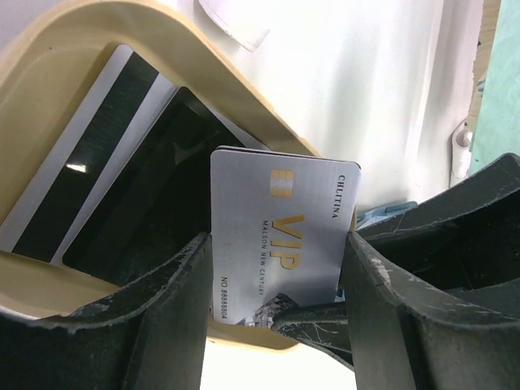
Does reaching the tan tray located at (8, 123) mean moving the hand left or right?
left
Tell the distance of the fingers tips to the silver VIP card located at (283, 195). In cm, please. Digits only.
2.5
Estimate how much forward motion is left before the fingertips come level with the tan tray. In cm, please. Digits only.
1.2
